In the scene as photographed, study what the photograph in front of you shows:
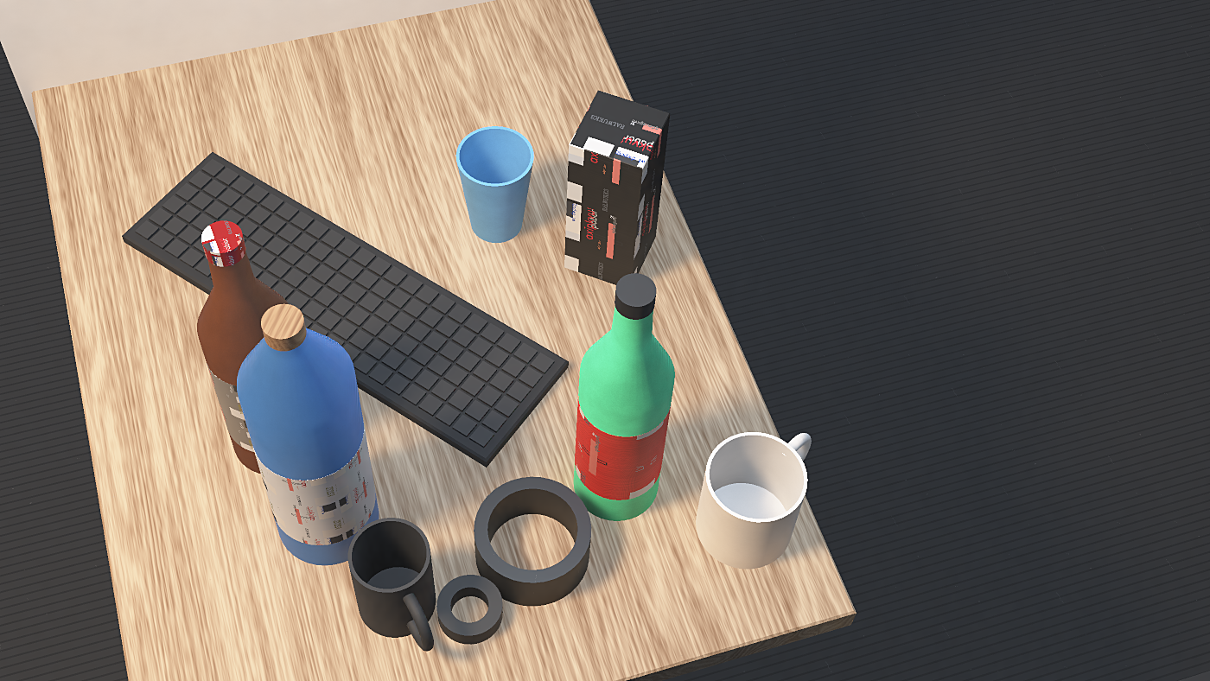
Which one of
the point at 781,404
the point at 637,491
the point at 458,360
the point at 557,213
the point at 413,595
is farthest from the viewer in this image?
the point at 781,404

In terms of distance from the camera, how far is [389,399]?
141.6cm

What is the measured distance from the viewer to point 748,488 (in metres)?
1.393

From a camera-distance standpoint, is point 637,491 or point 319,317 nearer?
point 637,491

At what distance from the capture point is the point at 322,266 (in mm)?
1490

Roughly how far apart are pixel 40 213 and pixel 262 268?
130.0 cm

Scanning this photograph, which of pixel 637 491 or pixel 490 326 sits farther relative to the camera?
pixel 490 326

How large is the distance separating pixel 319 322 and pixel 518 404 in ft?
0.674

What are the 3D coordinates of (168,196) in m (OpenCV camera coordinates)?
(-0.429, -0.141, 1.531)

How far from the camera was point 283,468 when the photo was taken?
3.927ft

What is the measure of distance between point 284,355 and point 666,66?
6.099ft

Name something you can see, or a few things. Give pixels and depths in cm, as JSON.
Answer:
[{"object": "bottle", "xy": [308, 436], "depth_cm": 115.6}, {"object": "mug", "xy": [393, 566], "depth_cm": 133.5}]

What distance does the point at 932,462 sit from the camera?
243.2 cm

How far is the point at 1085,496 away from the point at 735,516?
4.268 ft

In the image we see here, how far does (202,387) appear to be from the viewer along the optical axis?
143.0 cm

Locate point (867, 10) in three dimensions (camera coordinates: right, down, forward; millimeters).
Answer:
(499, -628, 2967)

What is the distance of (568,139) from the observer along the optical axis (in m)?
1.612

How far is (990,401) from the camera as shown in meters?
2.498
